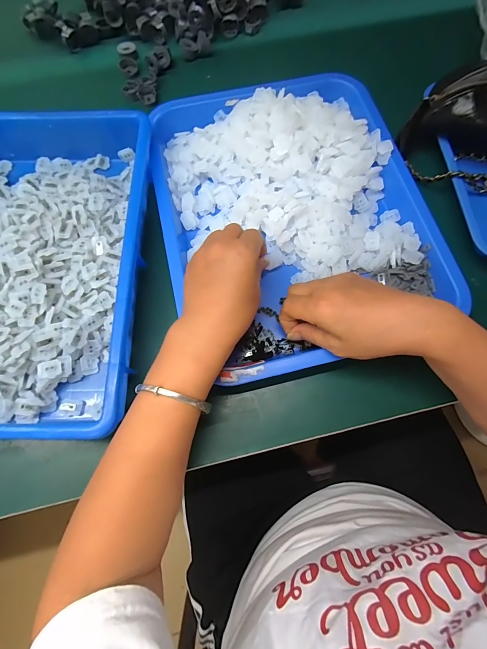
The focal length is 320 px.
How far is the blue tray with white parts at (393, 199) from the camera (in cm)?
37.7
